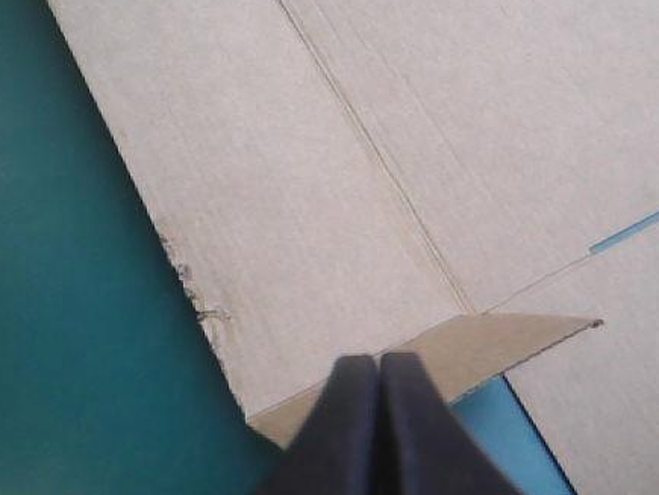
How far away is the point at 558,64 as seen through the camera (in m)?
0.332

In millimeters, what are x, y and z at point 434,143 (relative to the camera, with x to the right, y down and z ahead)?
(45, -45, 320)

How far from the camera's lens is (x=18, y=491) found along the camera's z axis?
27.7cm

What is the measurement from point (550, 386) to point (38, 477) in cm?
18.8

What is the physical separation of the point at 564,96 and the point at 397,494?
27.8 cm

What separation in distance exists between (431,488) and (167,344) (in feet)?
0.742

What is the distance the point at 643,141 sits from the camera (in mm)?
317

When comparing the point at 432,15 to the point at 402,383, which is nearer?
the point at 402,383

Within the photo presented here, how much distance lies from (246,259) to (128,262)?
1.93 inches

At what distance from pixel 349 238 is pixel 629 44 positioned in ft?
0.526

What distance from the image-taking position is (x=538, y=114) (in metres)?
0.323

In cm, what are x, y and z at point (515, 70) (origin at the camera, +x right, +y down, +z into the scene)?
(8.4, -8.0, 33.2)

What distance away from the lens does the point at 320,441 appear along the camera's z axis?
9.0 cm

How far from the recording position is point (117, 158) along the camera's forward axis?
32.3cm

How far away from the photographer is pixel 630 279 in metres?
0.296

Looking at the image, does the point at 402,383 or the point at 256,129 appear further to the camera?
the point at 256,129

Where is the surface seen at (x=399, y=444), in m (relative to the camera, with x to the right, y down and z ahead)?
(0.008, 0.023, 0.090)

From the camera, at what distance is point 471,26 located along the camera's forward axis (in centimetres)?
34.1

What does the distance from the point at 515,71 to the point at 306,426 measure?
0.893ft

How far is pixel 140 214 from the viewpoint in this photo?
31.3 centimetres

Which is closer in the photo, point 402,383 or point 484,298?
point 402,383
